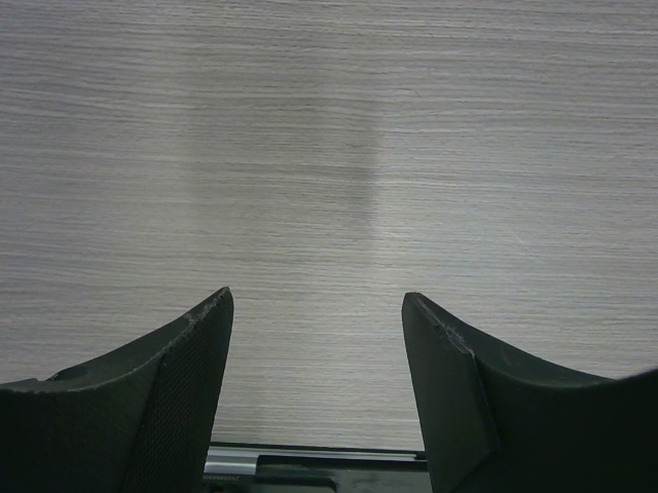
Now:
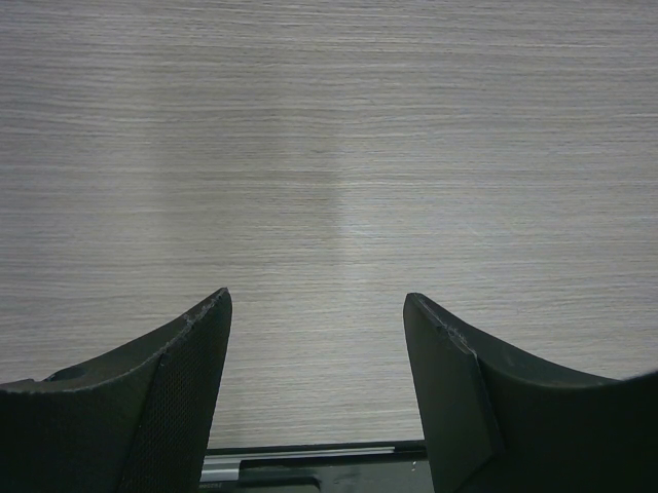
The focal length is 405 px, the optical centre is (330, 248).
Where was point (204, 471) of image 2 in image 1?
[220, 465]
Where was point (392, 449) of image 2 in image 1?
[413, 457]
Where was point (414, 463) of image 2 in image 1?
hidden
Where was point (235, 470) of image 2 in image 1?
[253, 465]
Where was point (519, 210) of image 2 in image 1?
[573, 219]
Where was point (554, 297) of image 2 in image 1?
[604, 315]
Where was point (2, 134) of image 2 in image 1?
[32, 116]
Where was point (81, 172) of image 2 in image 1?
[108, 158]
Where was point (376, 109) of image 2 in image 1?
[421, 101]
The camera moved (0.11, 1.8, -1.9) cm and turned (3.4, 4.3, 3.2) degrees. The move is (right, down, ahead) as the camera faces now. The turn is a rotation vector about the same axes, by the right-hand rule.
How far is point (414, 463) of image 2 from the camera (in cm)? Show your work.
Match in image 1: hidden, so can't triangulate
Depth ~ 35.8 cm
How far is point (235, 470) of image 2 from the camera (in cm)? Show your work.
Match in image 1: (253, 465)
Lens distortion: small
Corrected for the turn = (253, 465) rotated by (-3.4, -4.3, -3.2) degrees = (231, 506)
Shift in y = 506 - 470 = 36 px
Pixels from centre = 506 - 248 = 258 px
Depth = (focal length * move down - pixels from centre * move ahead) / shift = (405 * 1.8 - 258 * (-1.9)) / 36 = (729 - (-490.2)) / 36 = 1219.2 / 36 = 33.9 cm
